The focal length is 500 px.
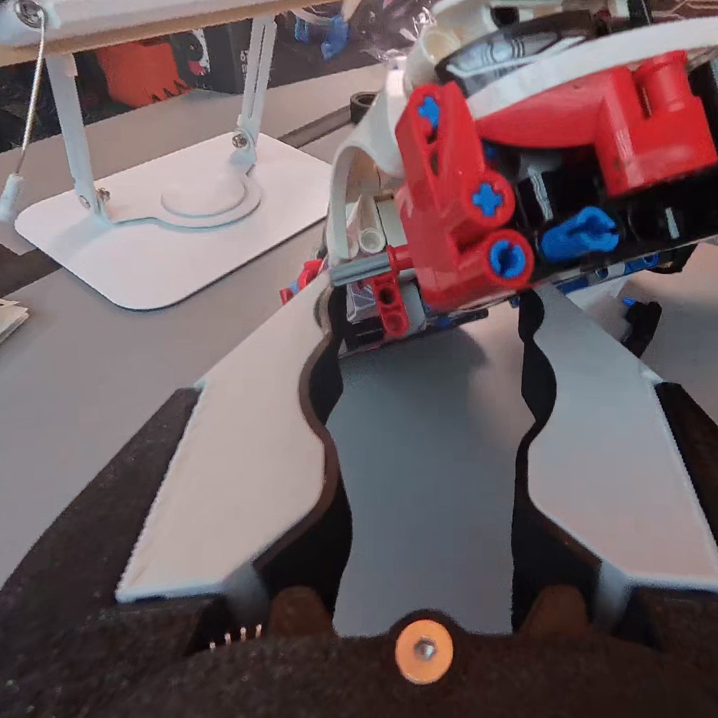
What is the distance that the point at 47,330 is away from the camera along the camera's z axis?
0.344 meters

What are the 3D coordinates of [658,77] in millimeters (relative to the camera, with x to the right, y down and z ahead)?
(50, -47, 74)

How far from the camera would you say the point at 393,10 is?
2.045ft

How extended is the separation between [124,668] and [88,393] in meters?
0.277

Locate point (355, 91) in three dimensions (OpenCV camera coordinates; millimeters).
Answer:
(2, -327, 603)

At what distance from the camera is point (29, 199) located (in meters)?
0.440

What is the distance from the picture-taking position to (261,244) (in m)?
0.394

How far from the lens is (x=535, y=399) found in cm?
11.0

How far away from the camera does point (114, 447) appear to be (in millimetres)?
288

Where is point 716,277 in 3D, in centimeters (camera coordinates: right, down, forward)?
(29.4, -6.7, 36.3)

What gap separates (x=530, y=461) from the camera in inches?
2.99

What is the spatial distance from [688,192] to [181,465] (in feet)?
0.330

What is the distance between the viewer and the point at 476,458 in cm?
27.1

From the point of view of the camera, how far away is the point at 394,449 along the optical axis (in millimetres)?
277
